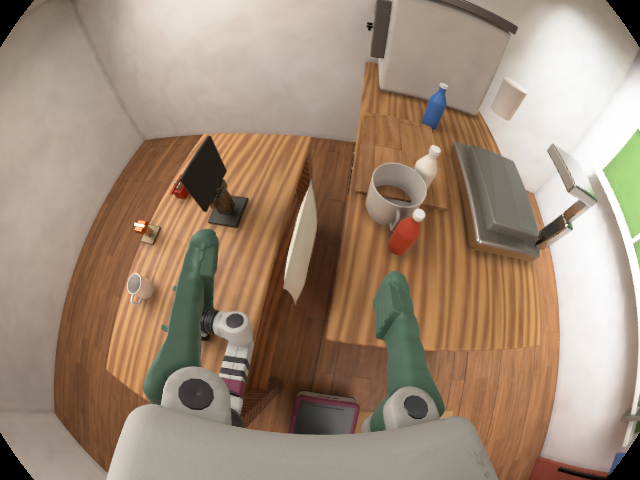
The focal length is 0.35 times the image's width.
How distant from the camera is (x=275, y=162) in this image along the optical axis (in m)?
0.961

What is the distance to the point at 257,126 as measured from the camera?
2.270 meters

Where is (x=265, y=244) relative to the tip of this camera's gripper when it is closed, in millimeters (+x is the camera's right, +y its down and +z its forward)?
(-184, -3, 654)

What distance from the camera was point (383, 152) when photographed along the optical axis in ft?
2.824

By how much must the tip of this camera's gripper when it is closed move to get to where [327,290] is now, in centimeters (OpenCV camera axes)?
(6.5, 34.6, 146.5)

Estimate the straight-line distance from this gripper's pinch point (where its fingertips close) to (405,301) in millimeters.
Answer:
63

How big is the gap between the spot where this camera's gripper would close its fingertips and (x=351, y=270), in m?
0.547

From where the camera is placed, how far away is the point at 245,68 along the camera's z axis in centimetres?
159.9

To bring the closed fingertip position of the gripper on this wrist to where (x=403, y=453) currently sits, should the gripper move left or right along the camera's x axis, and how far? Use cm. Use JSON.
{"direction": "right", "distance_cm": 2.8}

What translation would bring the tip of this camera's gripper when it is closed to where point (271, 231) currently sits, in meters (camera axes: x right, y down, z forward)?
(-0.166, -0.050, 0.676)

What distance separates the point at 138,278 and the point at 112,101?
10.043ft

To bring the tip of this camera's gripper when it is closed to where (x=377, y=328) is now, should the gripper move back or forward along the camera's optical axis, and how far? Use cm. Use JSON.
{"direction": "back", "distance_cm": 2.1}

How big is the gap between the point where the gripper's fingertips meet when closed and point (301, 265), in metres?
0.368

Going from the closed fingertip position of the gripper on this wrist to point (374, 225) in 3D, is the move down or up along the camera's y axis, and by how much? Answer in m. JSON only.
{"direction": "up", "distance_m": 0.067}

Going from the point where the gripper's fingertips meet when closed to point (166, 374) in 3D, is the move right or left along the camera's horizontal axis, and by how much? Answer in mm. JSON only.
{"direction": "left", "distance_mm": 31}

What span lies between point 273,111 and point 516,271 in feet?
7.871

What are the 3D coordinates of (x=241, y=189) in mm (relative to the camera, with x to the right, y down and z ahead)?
(-333, -214, 898)

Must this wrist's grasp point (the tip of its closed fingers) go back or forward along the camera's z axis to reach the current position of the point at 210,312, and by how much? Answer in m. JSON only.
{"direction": "forward", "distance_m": 0.343}

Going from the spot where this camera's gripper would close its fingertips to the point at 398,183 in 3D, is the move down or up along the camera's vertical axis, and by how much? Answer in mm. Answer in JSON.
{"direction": "up", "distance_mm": 223}

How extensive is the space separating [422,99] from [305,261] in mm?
1285
